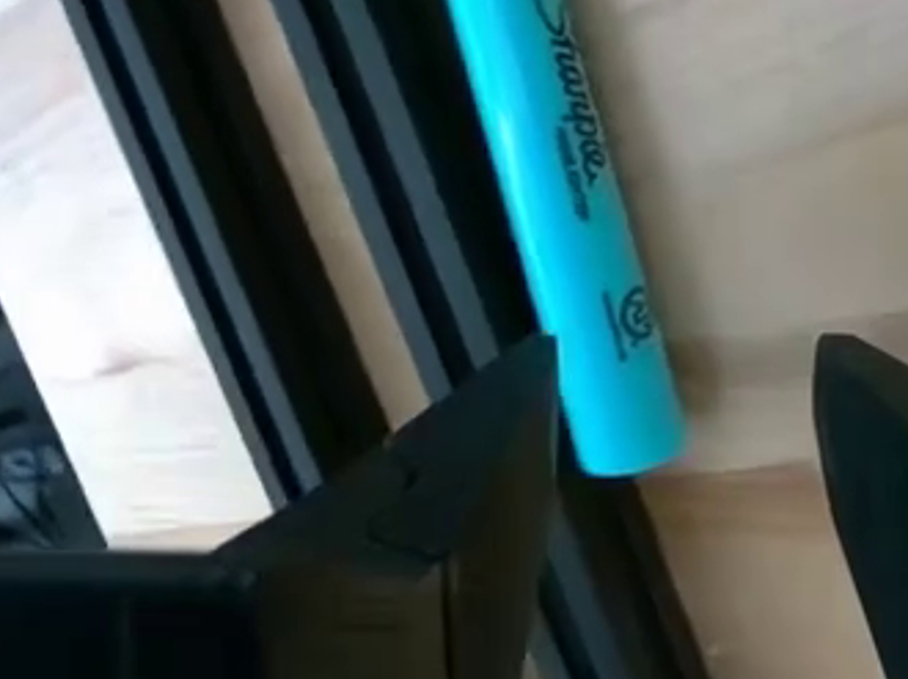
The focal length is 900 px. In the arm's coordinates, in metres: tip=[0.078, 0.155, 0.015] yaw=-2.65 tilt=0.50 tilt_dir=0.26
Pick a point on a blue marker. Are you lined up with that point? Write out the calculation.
Blue marker: at (543, 125)
Spot straight below the gripper: (744, 297)
Error right in the image ≈ -0.026 m
Error up in the image ≈ 0.028 m
Image right, in the arm's axes = (cos(yaw), sin(yaw)) = (cos(-2.65), sin(-2.65)) = (-0.882, -0.472)
Image up, in the arm's axes = (-sin(yaw), cos(yaw)) = (0.472, -0.882)
Move = error right × image right + error up × image up = -0.026 × (-0.882, -0.472) + 0.028 × (0.472, -0.882) = (0.036, -0.012) m
Goal = tip + move = (0.078, 0.155) + (0.036, -0.012) = (0.114, 0.143) m
Length of the move = √(0.036² + (-0.012)²) = 0.038 m
Lined up (within 0.02 m)? 0.038 ≥ 0.02, so no
